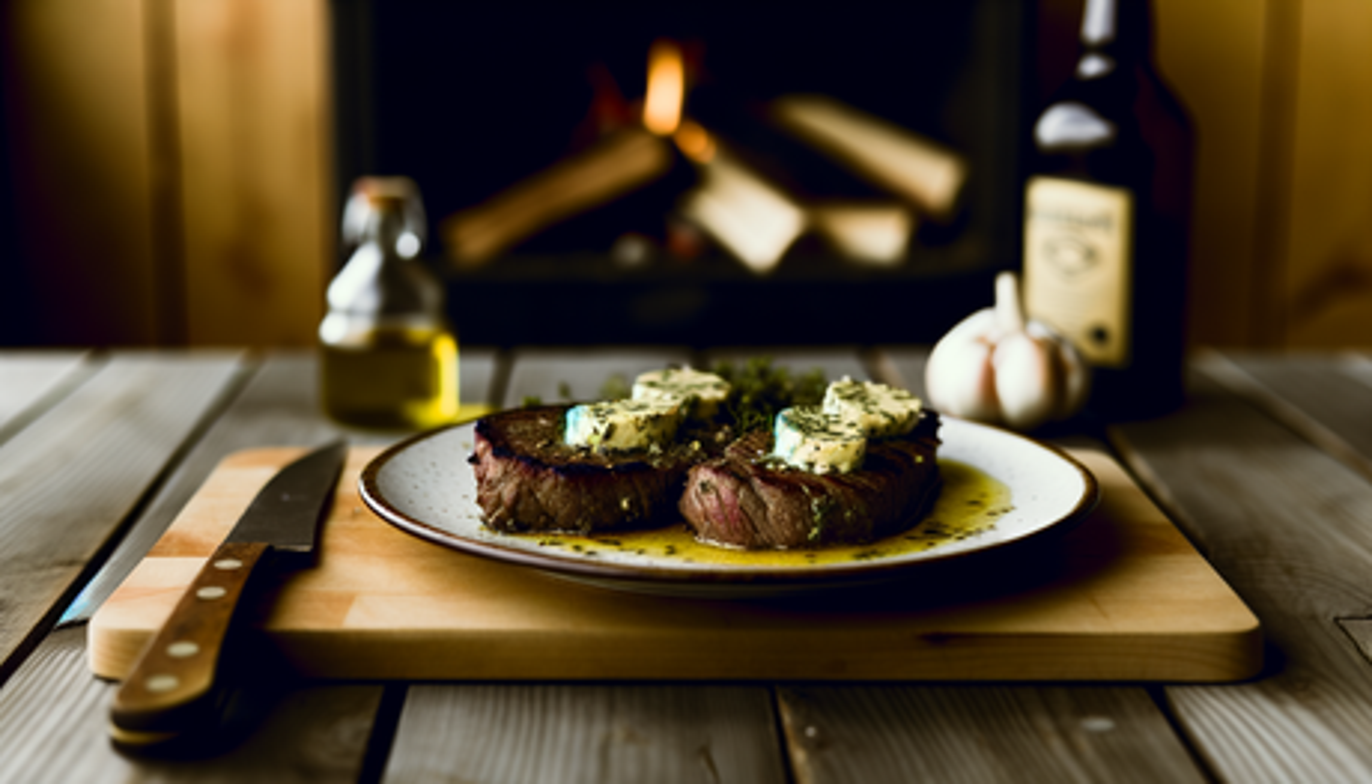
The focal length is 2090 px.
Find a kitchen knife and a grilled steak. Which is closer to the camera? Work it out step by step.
Kitchen knife: pixel (213, 606), depth ≈ 69.7 cm
Grilled steak: pixel (577, 475), depth ≈ 77.0 cm
Comparison: 69.7 < 77.0
Closer to the camera: kitchen knife
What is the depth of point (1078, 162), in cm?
108.2
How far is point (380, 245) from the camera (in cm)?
106.2
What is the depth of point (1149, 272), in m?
1.084
